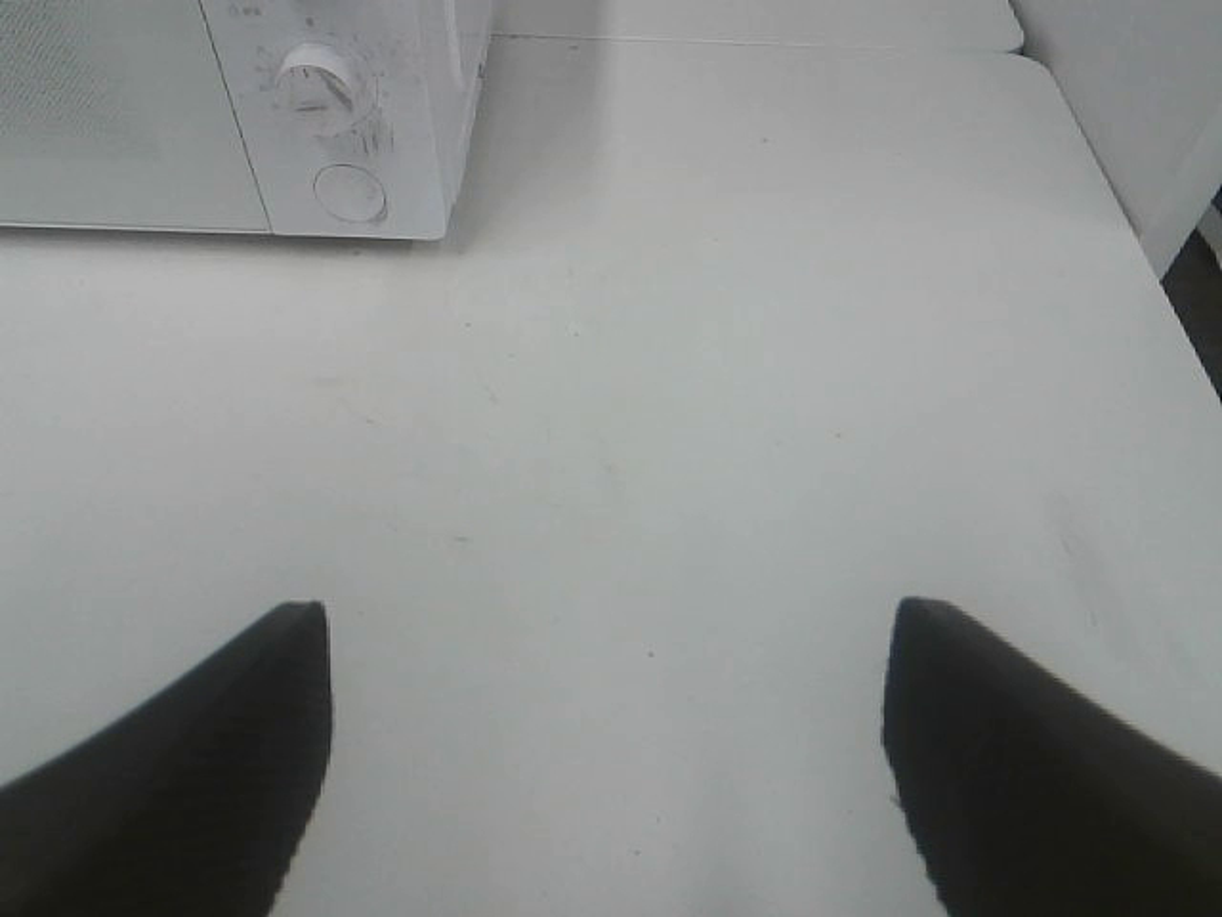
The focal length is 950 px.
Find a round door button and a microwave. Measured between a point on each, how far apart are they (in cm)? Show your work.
Round door button: at (350, 191), depth ≈ 49.1 cm
Microwave: at (193, 115), depth ≈ 46.0 cm
Difference across the image ≈ 7.1 cm
Depth difference = 49.1 - 46.0 = 3.1 cm
Total distance = sqrt(difference across the image^2 + depth difference^2) = sqrt(7.1^2 + 3.1^2) = 7.7 cm
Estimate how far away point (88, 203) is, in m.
0.503
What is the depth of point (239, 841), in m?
0.092
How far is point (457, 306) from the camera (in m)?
0.511
